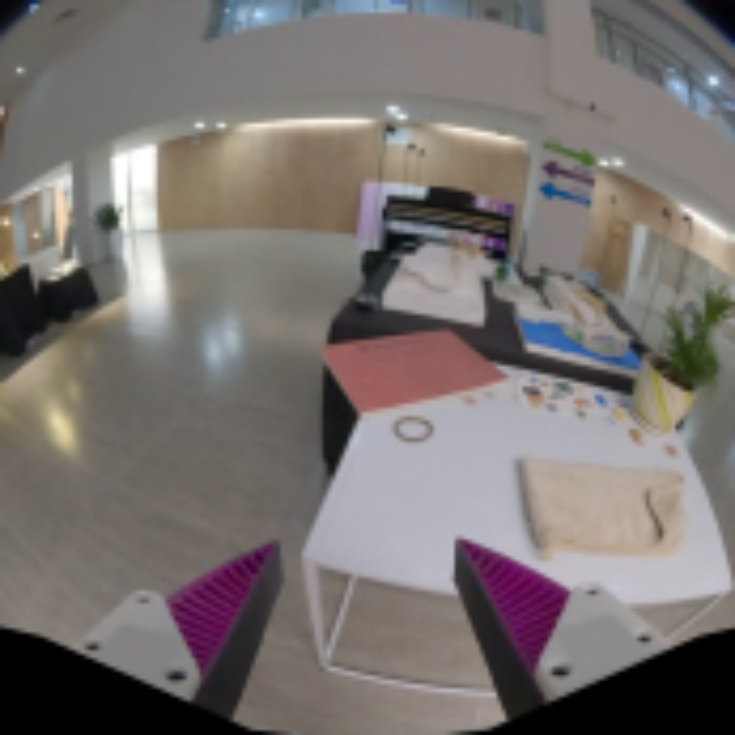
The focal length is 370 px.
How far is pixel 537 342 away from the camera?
1.042 meters

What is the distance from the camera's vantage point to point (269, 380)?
2.219m

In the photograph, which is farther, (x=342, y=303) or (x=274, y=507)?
(x=342, y=303)

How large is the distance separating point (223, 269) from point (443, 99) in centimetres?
322.5

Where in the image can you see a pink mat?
(414, 367)

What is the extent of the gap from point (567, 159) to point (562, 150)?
9.7 cm

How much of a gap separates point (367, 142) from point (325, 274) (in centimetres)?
277.5

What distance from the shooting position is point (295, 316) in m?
3.021

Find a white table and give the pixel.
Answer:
(426,516)

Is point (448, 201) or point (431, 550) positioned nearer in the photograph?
point (431, 550)

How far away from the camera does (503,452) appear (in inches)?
24.67

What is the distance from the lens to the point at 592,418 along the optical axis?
737mm

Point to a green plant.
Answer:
[686, 346]

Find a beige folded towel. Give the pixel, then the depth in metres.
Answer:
[596, 507], 0.493 metres

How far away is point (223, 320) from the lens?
2911 mm

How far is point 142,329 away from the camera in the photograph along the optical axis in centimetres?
274.1

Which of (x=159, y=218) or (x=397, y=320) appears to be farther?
(x=159, y=218)

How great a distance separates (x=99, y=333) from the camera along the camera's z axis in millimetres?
2669

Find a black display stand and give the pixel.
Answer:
(431, 231)

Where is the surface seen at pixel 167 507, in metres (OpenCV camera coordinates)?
(-0.856, 0.574, 1.337)

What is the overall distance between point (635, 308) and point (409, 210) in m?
3.941

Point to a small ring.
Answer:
(414, 431)

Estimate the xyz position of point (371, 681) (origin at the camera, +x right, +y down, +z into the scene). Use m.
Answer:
(0.011, 0.958, 0.836)
